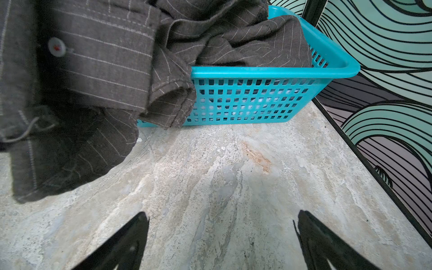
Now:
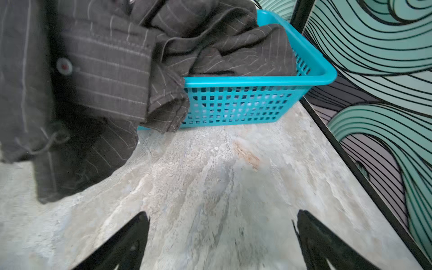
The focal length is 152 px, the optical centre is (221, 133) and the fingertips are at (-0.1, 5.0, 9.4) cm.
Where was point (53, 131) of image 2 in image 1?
[34, 116]
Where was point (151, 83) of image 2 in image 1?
[154, 68]
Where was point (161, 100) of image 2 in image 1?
[164, 88]
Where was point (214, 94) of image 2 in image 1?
[223, 87]
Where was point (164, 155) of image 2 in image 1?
[167, 154]
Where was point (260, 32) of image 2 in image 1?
[272, 23]
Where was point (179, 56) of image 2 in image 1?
[186, 43]
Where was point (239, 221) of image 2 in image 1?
[248, 229]
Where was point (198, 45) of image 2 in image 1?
[207, 32]
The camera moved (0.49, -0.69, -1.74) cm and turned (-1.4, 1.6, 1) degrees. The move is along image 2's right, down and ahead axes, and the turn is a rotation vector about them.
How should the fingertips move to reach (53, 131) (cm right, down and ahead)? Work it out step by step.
Match in image 1: (34, 116)
Lens distortion: small
With the camera's turn undone = (34, 116) rotated by (1.4, -1.6, -1) degrees = (22, 115)
Parallax in x = 22 - 53 = -31 px
Pixels from centre = 22 - 221 = -199 px
Depth = (focal length * move right - pixels from centre * move ahead) / parallax = (152 * 0.49 - (-199) * (-1.74)) / (-31) = (74.48 - 346.26) / (-31) = -271.78 / (-31) = 8.8 cm
Right of the camera = (x - centre x) * depth / focal length = (53 - 221) * 8.8 / 152 = -9.7 cm
Down from the camera = (y - centre y) * depth / focal length = (131 - 133) * 8.8 / 152 = -0.1 cm
Offset = (right, down, depth) - fingertips = (-9.7, -0.1, 8.8) - (-0.1, 5.0, 9.4) = (-9.6, -5.1, -0.6) cm
If I closed now, would that point be between the fingertips? no
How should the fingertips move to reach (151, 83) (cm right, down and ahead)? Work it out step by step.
Match in image 1: (154, 68)
Lens distortion: small
With the camera's turn undone = (154, 68) rotated by (1.4, -1.6, -1) degrees = (147, 64)
Parallax in y = 64 - 83 = -19 px
Pixels from centre = 64 - 133 = -69 px
Depth = (focal length * move down - pixels from centre * move ahead) / parallax = (152 * (-0.69) - (-69) * (-1.74)) / (-19) = (-104.88 - 120.06) / (-19) = -224.94 / (-19) = 11.8 cm
Right of the camera: about -5.4 cm
Down from the camera: about -3.6 cm
Offset = (right, down, depth) - fingertips = (-5.4, -3.6, 11.8) - (-0.1, 5.0, 9.4) = (-5.3, -8.6, 2.4) cm
If I closed now, would that point be between the fingertips? no
